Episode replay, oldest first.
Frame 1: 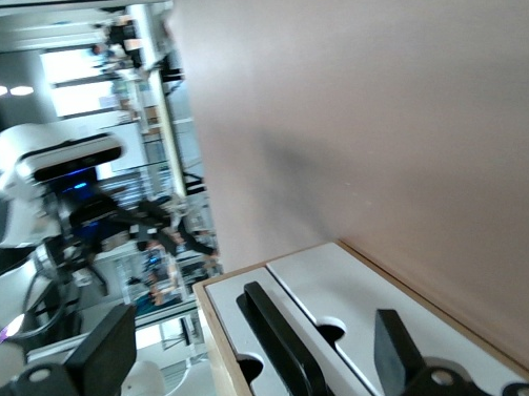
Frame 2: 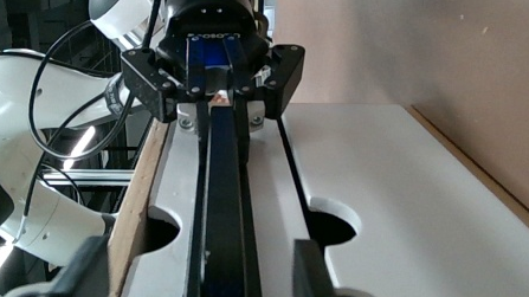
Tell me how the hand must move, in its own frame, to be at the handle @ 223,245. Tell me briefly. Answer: Travel 8 millimeters right, 14 millimeters up and 19 millimeters back.
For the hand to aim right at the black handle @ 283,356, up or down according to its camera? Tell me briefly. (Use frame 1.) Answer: Go down to aim at the black handle @ 283,356.
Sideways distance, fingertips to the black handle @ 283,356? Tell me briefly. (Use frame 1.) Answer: I'd say 11 millimeters right.
